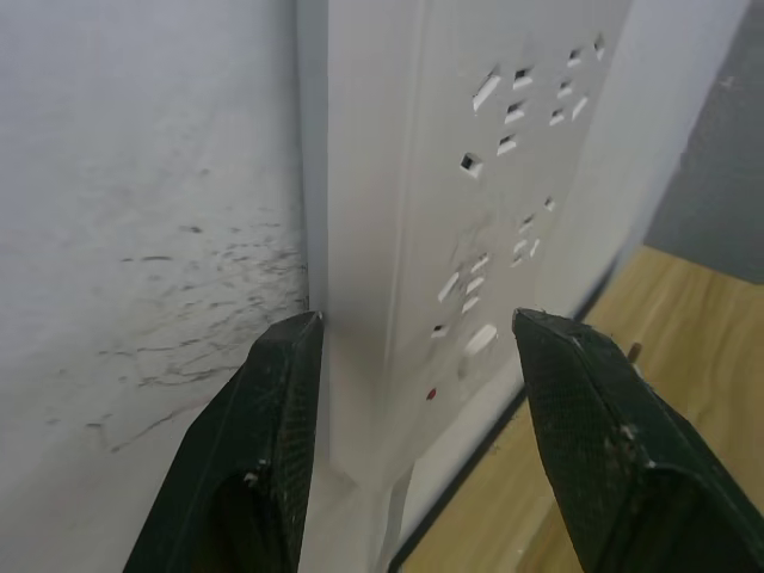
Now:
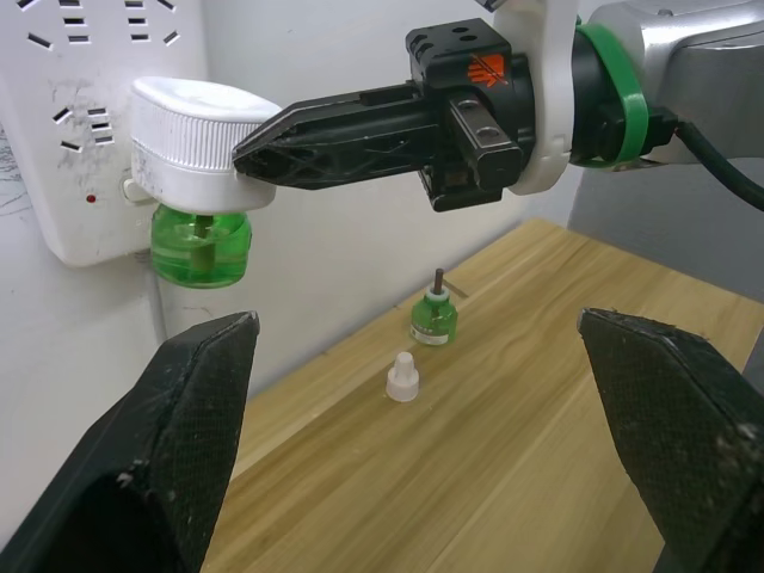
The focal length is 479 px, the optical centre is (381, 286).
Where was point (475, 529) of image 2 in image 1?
out of view
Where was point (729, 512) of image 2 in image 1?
on the gripper
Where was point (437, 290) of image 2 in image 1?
hidden
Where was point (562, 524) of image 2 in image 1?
out of view
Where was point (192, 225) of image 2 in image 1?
hidden
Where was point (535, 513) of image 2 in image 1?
out of view
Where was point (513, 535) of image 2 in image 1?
out of view
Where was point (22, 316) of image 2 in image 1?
hidden
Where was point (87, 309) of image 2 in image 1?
hidden
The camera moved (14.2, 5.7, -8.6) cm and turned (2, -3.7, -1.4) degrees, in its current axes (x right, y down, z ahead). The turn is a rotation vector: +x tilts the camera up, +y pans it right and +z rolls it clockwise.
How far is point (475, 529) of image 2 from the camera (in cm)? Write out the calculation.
Same point in image 1: out of view, so can't triangulate
Depth ≈ 33.3 cm
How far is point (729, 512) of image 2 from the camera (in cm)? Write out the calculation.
Same point in image 1: it moves with the camera, so can't triangulate
Depth ≈ 6.1 cm
